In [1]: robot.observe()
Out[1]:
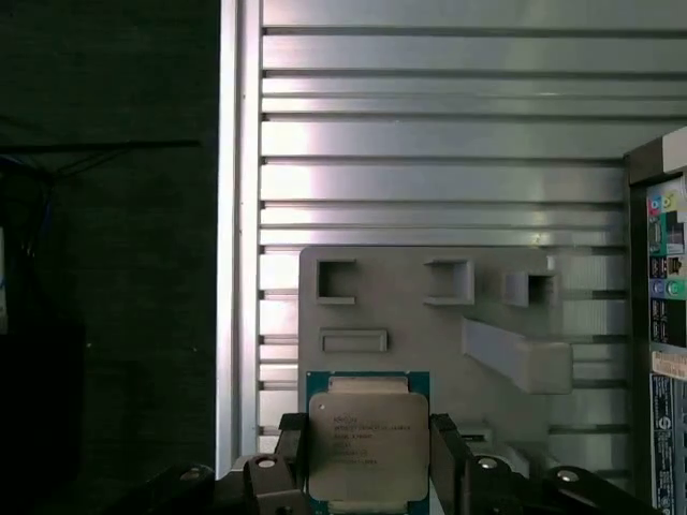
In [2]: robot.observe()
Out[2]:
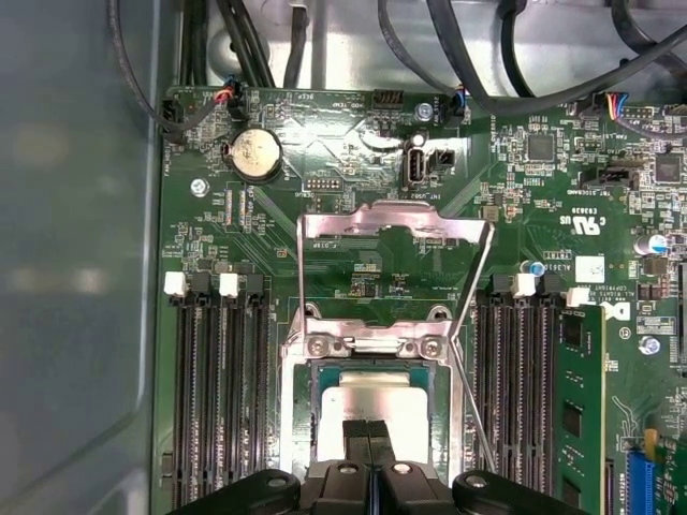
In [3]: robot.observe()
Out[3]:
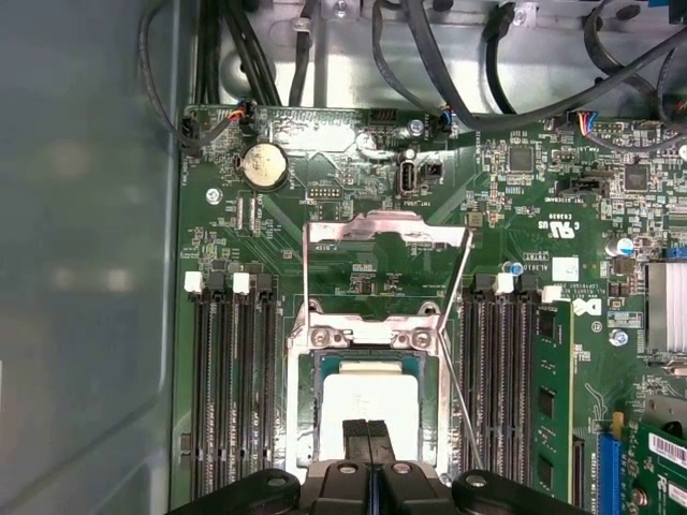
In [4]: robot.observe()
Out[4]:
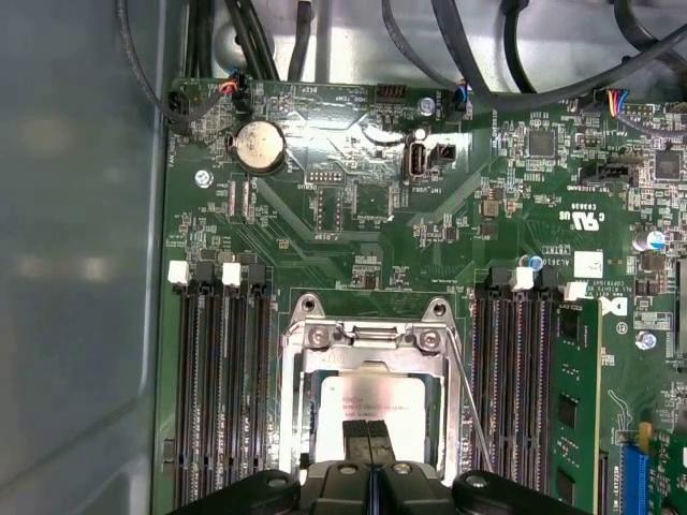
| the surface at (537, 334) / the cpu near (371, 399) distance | 8 cm |
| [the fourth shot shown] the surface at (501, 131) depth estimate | 19 cm |
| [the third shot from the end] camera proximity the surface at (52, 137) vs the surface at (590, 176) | the surface at (52, 137) |
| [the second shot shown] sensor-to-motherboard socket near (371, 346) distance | 17 cm |
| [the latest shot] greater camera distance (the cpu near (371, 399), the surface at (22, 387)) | the cpu near (371, 399) |
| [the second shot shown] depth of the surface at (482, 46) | 20 cm |
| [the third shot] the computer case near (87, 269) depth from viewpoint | 13 cm |
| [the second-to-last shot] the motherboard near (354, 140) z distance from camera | 20 cm |
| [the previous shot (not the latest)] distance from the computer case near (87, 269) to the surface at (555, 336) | 18 cm |
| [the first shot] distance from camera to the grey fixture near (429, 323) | 37 cm |
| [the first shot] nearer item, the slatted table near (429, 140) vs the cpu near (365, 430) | the cpu |
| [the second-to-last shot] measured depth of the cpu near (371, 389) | 19 cm |
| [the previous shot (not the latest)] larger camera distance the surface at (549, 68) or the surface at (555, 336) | the surface at (549, 68) |
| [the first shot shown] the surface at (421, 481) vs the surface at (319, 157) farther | the surface at (319, 157) |
